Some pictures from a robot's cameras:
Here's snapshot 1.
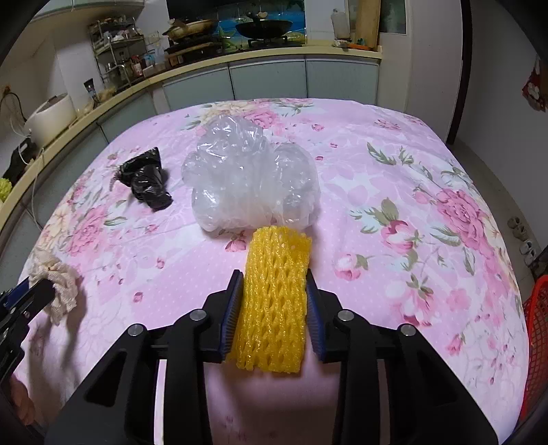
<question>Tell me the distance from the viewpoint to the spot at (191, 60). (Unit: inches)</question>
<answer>33.2</answer>
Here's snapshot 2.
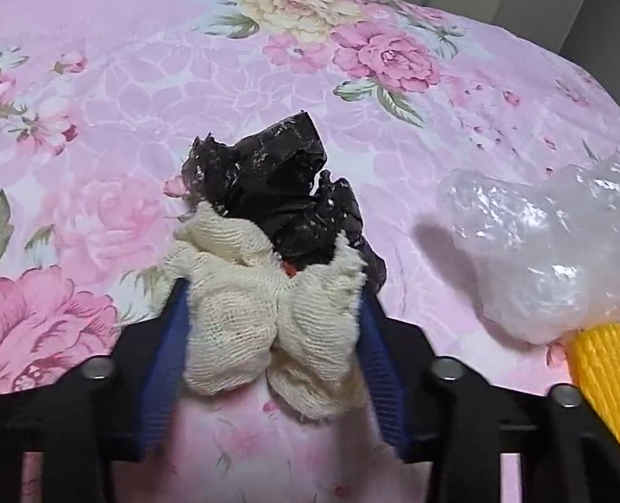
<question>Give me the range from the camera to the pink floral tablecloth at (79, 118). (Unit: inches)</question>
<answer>6.6</answer>
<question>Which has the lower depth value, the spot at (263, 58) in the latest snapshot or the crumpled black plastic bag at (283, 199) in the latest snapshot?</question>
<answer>crumpled black plastic bag at (283, 199) in the latest snapshot</answer>
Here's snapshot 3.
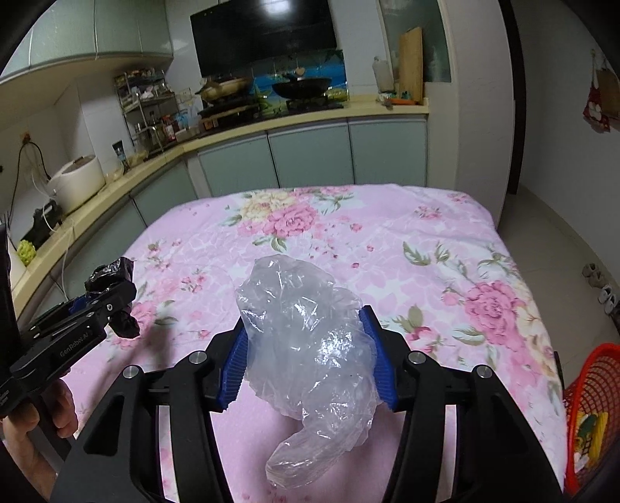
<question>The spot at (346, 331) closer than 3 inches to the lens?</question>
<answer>no</answer>
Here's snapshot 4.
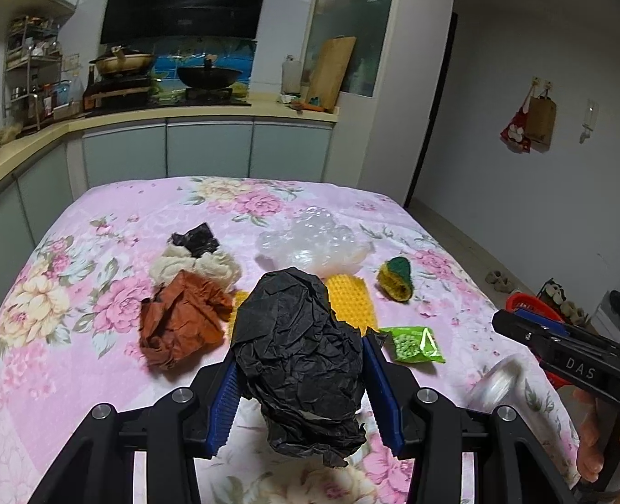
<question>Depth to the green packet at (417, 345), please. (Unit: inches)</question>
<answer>9.2</answer>
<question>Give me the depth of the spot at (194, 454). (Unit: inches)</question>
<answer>2.2</answer>
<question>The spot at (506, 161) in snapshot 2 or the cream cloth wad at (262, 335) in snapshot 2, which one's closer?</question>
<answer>cream cloth wad at (262, 335) in snapshot 2</answer>
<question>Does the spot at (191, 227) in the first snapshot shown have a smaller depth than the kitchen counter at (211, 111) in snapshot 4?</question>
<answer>yes</answer>
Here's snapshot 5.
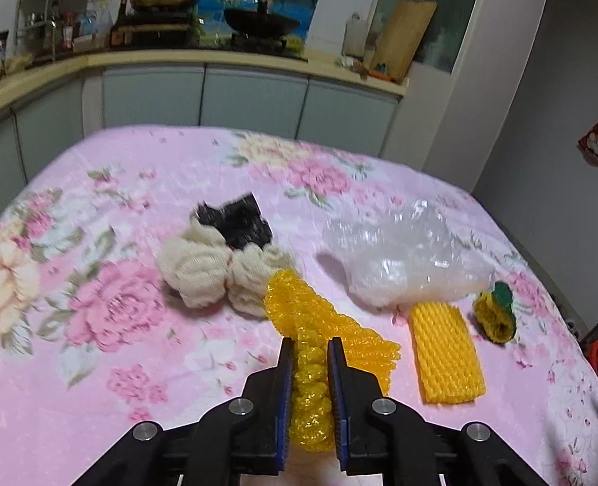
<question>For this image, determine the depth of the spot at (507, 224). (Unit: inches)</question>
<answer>78.3</answer>
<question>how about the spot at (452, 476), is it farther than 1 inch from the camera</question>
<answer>yes</answer>
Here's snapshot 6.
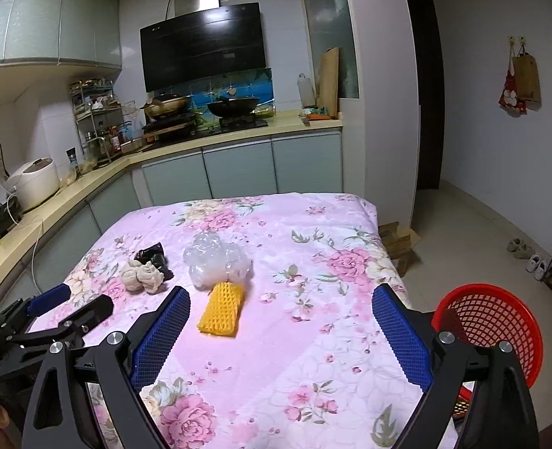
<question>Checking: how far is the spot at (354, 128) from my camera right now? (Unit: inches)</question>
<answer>40.5</answer>
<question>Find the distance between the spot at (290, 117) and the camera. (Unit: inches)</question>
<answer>57.6</answer>
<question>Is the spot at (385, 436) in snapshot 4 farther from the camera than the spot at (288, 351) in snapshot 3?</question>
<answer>no</answer>
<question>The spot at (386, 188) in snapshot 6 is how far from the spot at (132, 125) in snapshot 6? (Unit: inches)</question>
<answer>66.0</answer>
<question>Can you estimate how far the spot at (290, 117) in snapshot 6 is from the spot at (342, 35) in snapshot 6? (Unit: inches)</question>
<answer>26.8</answer>
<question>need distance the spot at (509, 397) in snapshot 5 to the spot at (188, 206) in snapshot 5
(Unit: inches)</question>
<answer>12.6</answer>
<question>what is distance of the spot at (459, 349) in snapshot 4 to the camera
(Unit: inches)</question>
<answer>10.2</answer>
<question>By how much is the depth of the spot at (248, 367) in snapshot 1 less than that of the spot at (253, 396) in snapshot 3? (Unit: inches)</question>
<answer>3.1</answer>
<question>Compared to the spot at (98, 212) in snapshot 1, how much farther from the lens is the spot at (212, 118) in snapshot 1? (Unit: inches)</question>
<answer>4.1</answer>
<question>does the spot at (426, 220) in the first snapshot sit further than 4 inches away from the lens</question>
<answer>yes</answer>
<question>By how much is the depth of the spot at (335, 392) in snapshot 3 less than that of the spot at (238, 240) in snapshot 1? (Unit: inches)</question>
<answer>2.6</answer>
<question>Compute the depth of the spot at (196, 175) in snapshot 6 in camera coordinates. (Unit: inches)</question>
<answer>47.7</answer>
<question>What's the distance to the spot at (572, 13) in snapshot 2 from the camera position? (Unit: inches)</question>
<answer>32.3</answer>
